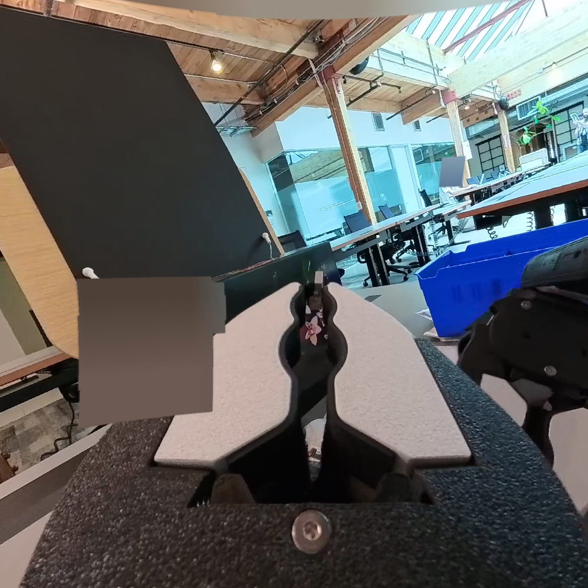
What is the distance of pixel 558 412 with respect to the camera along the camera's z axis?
174 millimetres

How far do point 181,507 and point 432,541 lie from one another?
0.04 metres

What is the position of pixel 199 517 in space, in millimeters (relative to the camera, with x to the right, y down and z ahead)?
(-15, 36, 51)

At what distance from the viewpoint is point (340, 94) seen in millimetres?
4756

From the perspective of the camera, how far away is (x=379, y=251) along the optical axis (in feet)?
12.22

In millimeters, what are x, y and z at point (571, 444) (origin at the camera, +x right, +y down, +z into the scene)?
(155, 84, 166)

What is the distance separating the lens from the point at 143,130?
47.9 centimetres

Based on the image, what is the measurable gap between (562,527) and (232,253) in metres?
0.47

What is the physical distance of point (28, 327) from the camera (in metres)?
5.06

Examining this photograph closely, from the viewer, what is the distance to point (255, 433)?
0.07 m

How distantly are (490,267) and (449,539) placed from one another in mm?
405

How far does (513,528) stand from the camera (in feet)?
0.16

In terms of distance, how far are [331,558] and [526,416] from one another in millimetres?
186

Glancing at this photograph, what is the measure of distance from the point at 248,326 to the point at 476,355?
0.16 m

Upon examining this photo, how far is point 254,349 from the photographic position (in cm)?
9.2

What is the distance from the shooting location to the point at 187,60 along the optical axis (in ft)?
14.40

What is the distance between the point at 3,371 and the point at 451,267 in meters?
1.87

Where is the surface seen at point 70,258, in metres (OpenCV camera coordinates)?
(-0.242, -0.037, 0.369)
